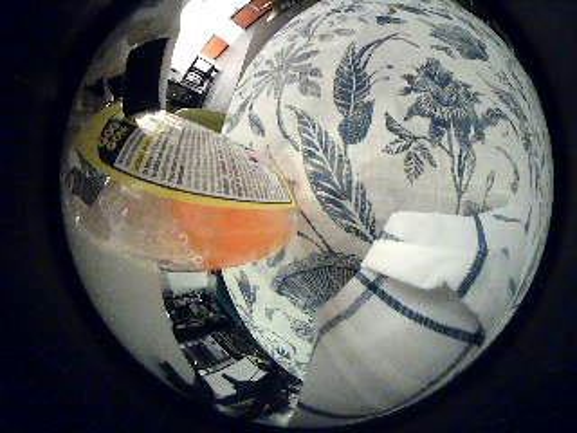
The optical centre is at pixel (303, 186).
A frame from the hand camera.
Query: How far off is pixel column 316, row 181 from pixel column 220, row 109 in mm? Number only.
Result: 2636
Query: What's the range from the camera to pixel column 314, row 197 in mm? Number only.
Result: 98
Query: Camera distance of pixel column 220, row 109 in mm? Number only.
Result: 1901
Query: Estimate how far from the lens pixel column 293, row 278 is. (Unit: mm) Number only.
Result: 98
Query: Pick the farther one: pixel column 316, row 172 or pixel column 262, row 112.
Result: pixel column 262, row 112
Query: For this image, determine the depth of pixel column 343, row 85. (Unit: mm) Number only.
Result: 96
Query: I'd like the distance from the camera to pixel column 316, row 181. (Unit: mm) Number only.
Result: 99
